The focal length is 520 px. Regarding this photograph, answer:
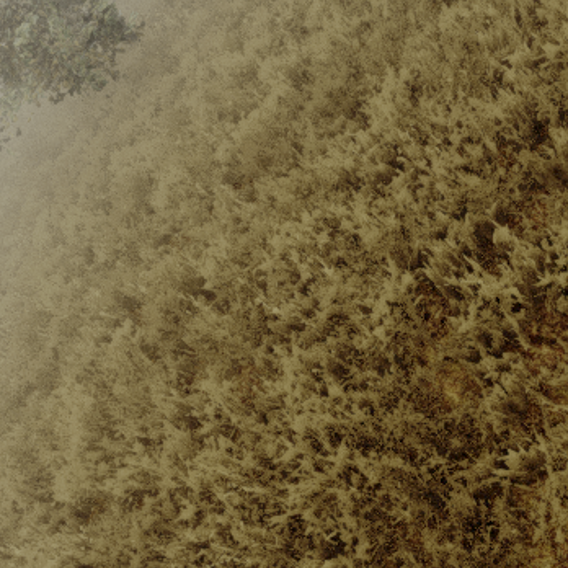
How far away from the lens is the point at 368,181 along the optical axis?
4663 mm

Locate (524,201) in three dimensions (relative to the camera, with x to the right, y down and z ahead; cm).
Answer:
(168, -60, 384)

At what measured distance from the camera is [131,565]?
388cm

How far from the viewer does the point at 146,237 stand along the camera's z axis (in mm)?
6771

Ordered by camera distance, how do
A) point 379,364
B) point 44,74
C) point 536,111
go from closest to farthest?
point 379,364 → point 536,111 → point 44,74

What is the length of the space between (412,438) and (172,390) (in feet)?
7.80

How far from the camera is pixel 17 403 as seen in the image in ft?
23.1

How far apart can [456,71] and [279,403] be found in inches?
117

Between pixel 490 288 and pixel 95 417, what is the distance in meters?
3.89

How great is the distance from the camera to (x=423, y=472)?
3194mm

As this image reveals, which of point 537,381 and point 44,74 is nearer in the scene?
point 537,381

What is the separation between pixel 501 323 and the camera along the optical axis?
3.33 metres

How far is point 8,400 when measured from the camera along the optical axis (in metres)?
6.99

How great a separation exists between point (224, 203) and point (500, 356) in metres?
3.38

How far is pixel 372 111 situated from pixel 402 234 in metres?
1.52

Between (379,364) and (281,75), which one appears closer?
(379,364)

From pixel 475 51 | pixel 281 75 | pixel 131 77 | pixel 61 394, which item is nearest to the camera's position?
pixel 475 51

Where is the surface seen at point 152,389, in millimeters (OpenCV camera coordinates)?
(-1254, 967, 4906)

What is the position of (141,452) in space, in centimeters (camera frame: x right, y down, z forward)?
(-126, 144, 458)

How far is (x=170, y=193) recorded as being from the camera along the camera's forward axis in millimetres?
6684

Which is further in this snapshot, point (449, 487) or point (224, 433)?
point (224, 433)

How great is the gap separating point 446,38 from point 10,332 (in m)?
7.20

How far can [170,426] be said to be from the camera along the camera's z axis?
4359 millimetres
